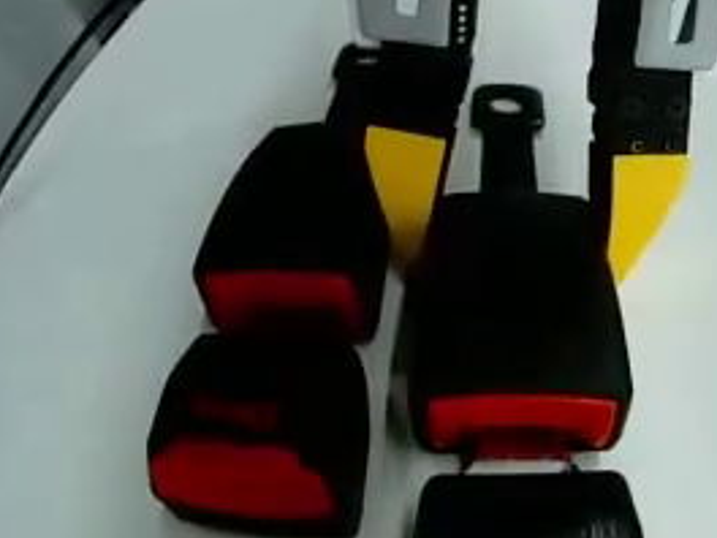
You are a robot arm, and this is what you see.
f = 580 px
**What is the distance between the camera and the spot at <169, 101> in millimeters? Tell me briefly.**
Its depth is about 264mm.

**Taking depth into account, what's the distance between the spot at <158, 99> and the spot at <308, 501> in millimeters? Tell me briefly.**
Straight line: 215mm.

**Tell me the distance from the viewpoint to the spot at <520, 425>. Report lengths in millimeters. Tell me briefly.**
I'd say 128mm.

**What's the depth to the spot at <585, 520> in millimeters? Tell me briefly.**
104mm.

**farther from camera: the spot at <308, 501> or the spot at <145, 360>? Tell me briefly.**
Probably the spot at <145, 360>.

